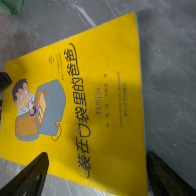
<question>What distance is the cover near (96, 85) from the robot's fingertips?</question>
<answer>6.1 cm</answer>
